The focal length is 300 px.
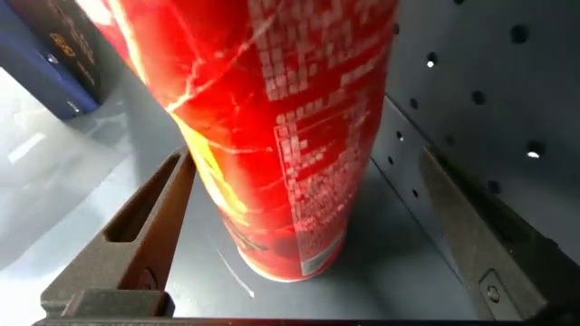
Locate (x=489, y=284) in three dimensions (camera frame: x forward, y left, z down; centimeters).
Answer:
(8.0, -5.5, 3.3)

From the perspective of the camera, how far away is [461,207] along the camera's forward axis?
0.303 ft

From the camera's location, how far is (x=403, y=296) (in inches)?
6.63

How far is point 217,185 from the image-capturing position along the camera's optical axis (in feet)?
0.290

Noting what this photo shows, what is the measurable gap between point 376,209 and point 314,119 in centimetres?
14.0

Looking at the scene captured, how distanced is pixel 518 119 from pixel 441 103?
3.2cm

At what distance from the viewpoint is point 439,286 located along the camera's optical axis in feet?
0.547

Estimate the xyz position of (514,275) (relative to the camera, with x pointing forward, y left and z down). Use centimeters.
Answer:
(7.0, -5.4, 2.7)

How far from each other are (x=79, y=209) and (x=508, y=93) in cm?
25.1

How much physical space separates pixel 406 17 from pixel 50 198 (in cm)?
25.4

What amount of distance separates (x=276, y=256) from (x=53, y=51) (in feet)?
0.721

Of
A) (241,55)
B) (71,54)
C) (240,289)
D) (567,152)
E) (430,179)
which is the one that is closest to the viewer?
(241,55)

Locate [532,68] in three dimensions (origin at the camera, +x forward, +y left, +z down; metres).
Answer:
(0.081, -0.068, -0.026)

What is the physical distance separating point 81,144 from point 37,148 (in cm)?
3.6

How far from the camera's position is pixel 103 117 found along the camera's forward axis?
0.249 meters

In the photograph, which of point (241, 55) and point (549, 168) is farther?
point (549, 168)

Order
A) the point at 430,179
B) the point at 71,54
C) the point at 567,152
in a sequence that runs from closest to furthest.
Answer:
1. the point at 567,152
2. the point at 430,179
3. the point at 71,54

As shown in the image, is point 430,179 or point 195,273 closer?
point 430,179

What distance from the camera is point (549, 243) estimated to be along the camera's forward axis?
75 millimetres

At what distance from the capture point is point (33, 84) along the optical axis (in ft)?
0.716

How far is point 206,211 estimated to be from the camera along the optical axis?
0.205 meters

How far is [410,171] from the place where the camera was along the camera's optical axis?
0.163 metres

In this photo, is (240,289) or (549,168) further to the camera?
(240,289)
